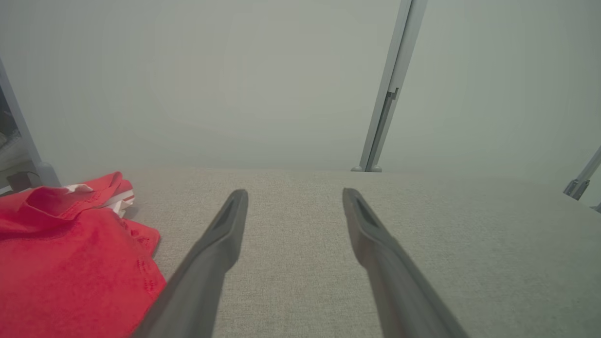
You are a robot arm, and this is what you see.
Depth reading at the surface at x=100, y=197? A rough figure will do.
The z-distance from the camera to the surface at x=100, y=197 is 27cm.
Depth reading at the surface at x=492, y=104? A rough figure will do.
The z-distance from the camera to the surface at x=492, y=104 is 78cm.
Depth reading at the surface at x=371, y=53? A rough figure will do.
The z-distance from the camera to the surface at x=371, y=53 is 66cm.
Depth reading at the surface at x=79, y=299? A rough figure will do.
The z-distance from the camera to the surface at x=79, y=299 is 17cm.
Depth reading at the surface at x=382, y=179? A rough figure will do.
The z-distance from the camera to the surface at x=382, y=179 is 49cm.
Depth reading at the surface at x=193, y=289? A rough figure will do.
The z-distance from the camera to the surface at x=193, y=289 is 6cm.
